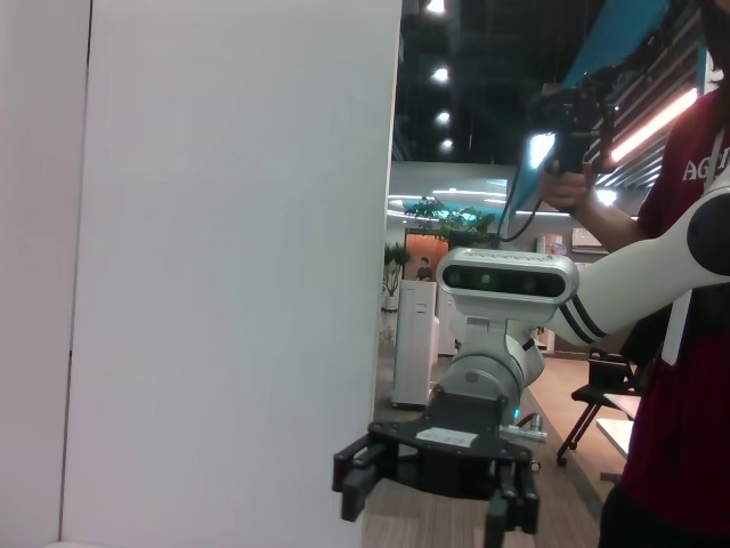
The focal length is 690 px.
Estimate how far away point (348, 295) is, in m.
0.812
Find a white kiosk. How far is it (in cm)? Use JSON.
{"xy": [413, 344], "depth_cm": 421.7}
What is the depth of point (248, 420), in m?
0.844
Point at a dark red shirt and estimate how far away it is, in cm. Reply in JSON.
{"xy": [684, 378], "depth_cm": 83.8}
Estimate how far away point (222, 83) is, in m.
0.820
